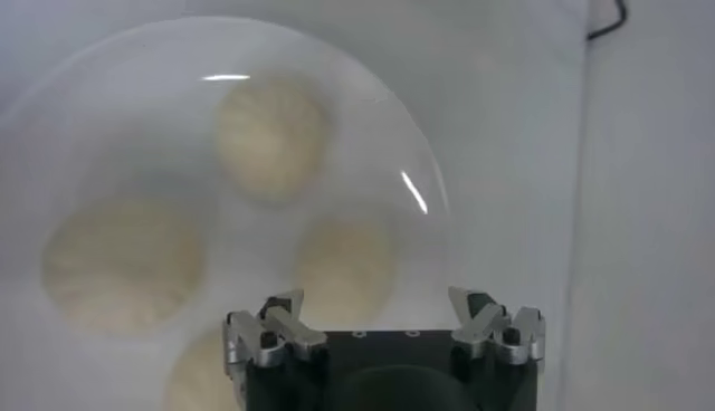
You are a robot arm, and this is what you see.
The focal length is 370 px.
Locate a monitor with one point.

Not in view.

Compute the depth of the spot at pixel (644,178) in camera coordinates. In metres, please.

0.353

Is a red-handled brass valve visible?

No.

